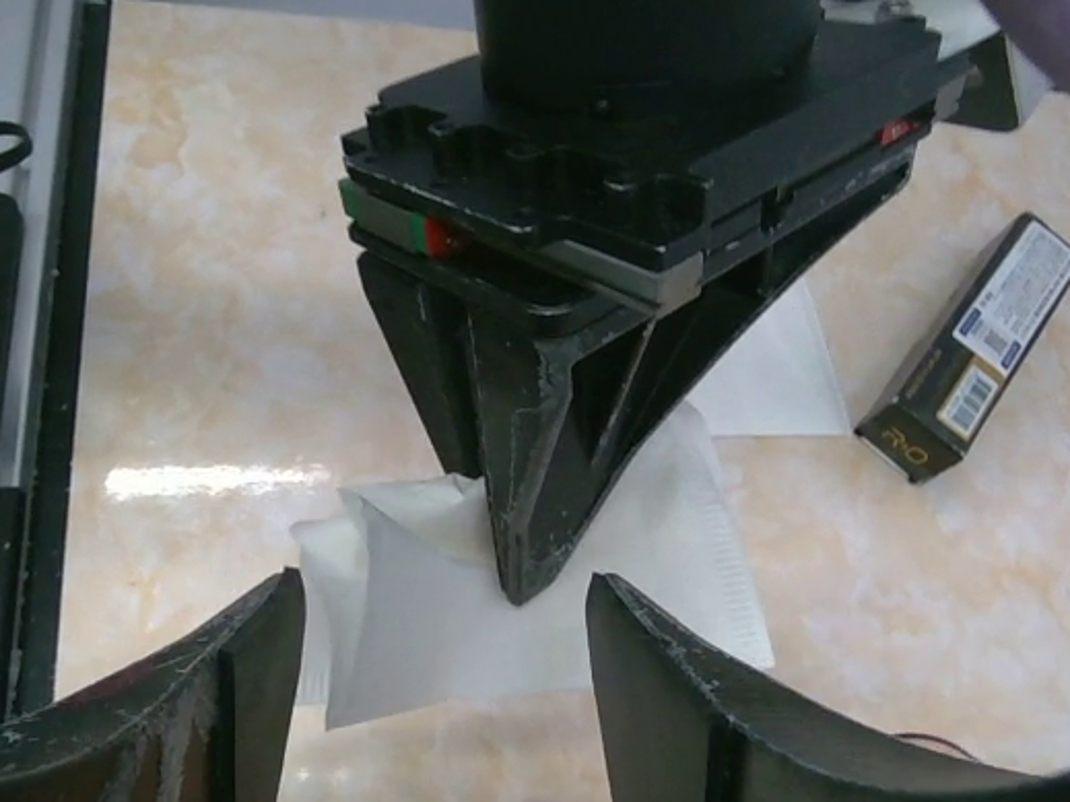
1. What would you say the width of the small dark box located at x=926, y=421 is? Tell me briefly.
To fit around the small dark box located at x=926, y=421, the fingers should spread 4.9 cm.
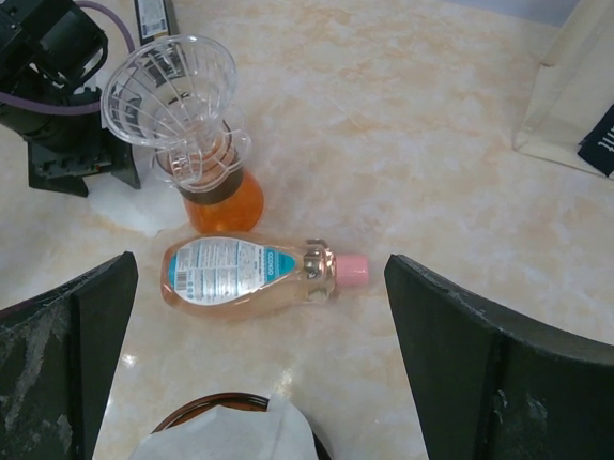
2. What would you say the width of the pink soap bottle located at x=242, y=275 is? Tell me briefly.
To fit around the pink soap bottle located at x=242, y=275, the fingers should spread 7.4 cm.
